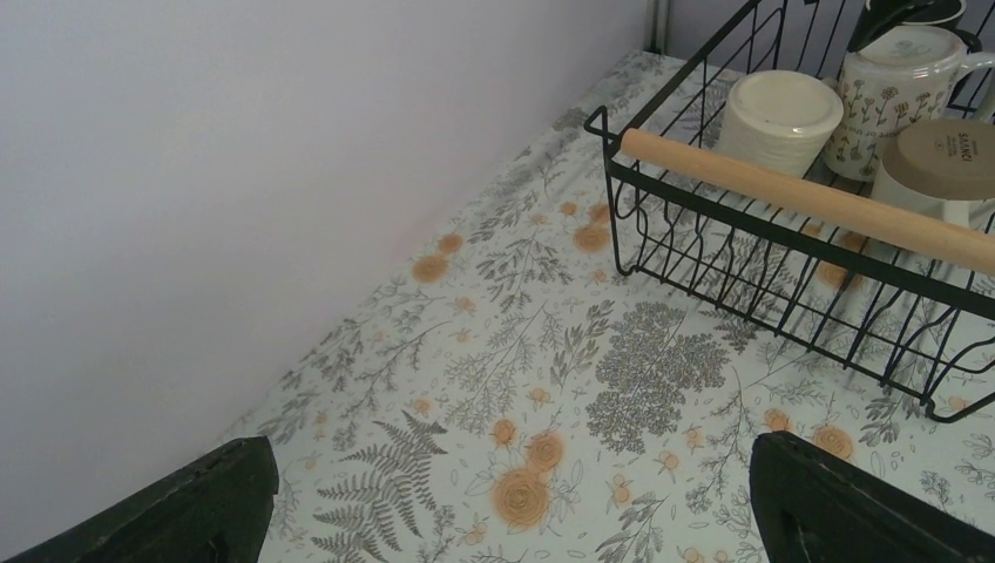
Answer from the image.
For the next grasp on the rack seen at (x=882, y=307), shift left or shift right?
Right.
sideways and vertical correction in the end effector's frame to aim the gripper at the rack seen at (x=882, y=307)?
Right: 12.1 inches; down: 4.8 inches.
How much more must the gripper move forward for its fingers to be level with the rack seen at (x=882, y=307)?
11.6 inches.
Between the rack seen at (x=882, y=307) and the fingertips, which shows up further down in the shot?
The fingertips.
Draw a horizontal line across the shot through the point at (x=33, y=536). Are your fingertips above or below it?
Above.
